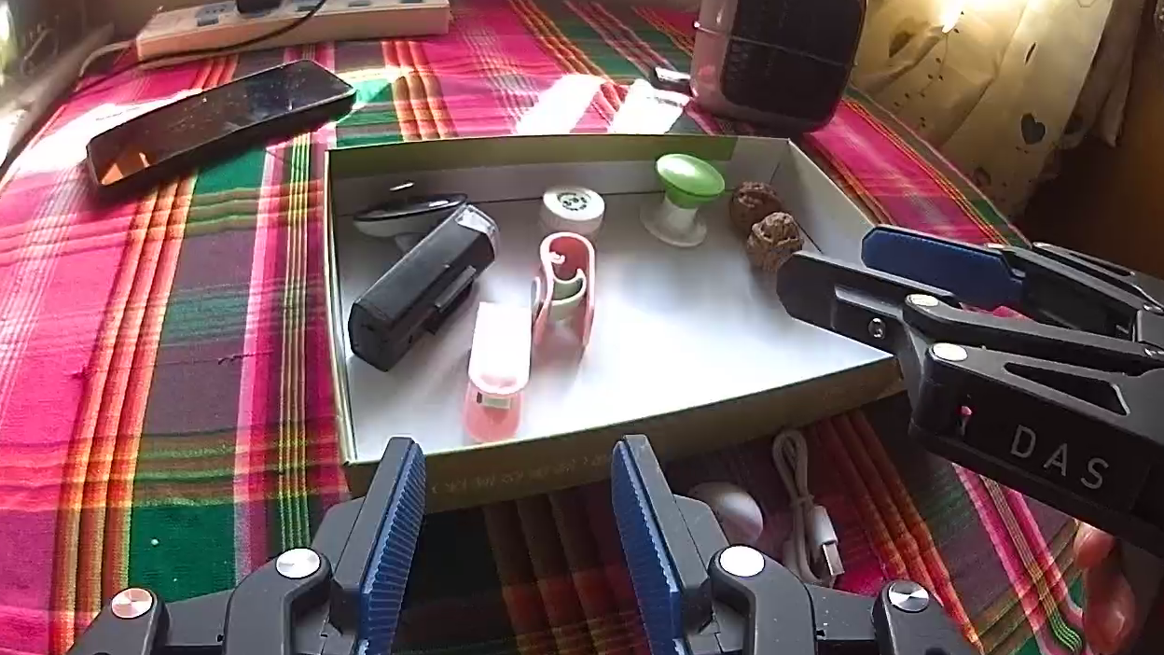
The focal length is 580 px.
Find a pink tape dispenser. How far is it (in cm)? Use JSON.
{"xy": [564, 292], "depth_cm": 21.3}
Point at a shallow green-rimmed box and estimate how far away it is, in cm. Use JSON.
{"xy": [694, 360], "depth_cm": 21.2}
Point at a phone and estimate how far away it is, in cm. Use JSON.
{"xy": [280, 103], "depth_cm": 29.8}
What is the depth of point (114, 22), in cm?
45.5
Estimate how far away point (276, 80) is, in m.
0.319
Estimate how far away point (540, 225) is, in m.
0.257
